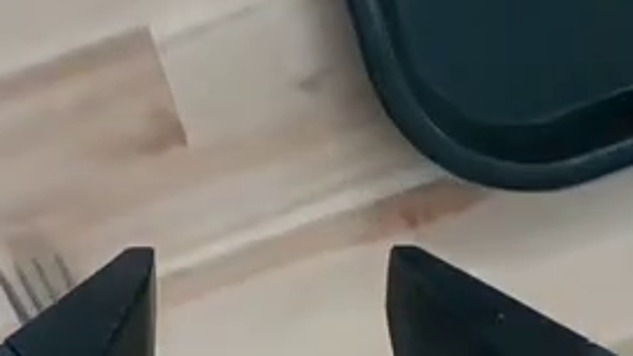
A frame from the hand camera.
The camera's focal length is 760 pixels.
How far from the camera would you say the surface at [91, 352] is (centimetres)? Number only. 7.0
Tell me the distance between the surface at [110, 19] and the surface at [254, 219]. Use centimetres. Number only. 9.0
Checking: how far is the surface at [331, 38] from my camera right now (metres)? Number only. 0.271
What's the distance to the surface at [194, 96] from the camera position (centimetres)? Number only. 26.4
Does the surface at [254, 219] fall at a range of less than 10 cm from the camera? no
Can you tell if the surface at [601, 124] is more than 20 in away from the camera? no
